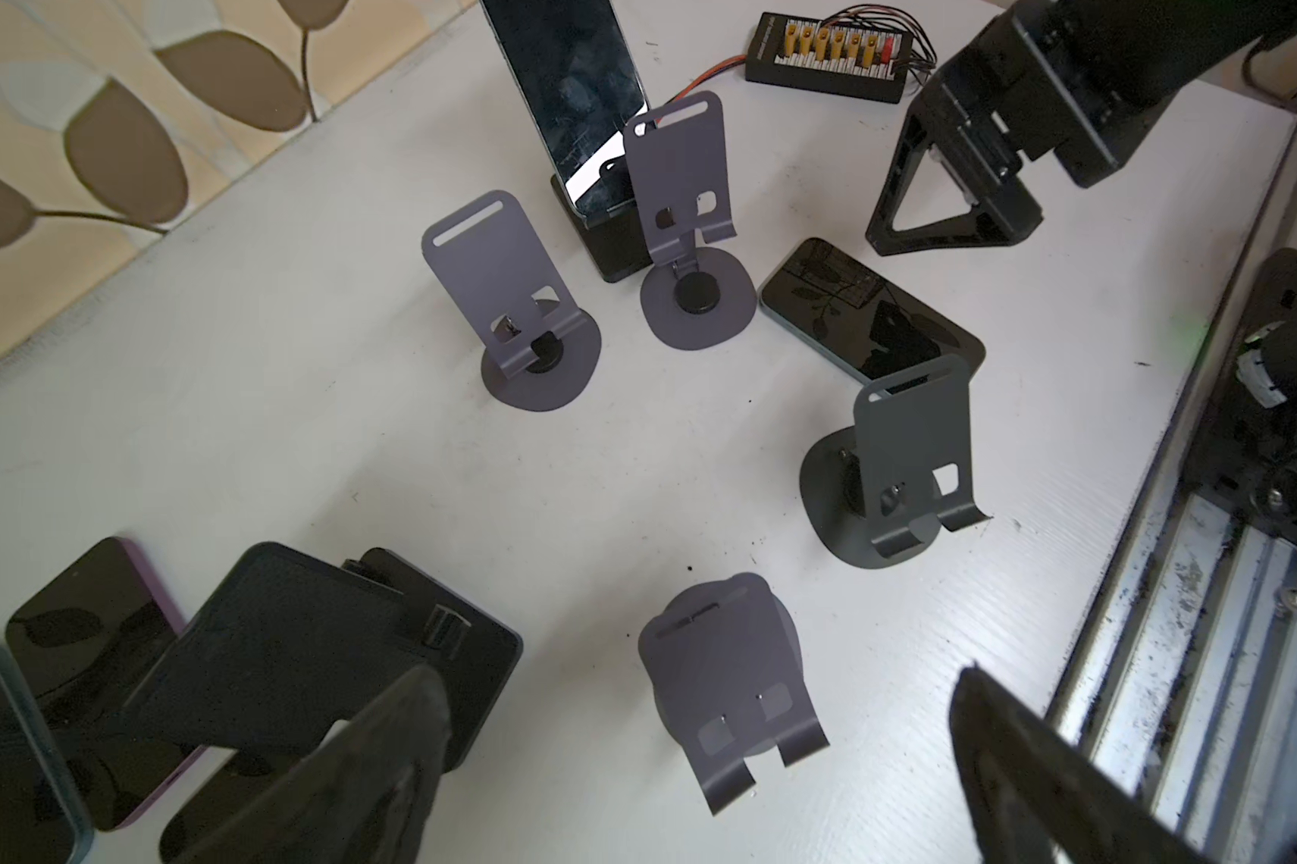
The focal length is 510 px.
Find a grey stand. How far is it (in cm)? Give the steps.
Position in the image: (729, 679)
Edges: (662, 722), (800, 648)
Size in pixels = sqrt((800 - 662)^2 + (722 - 648)^2) = 157 px
Physical size: about 6.4 cm
Depth = focal length * physical size / size in pixels = 510 * 6.4 / 157 = 20.8 cm
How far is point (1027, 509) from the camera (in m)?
0.30
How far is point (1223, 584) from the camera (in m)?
0.28
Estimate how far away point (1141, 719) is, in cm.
25.7
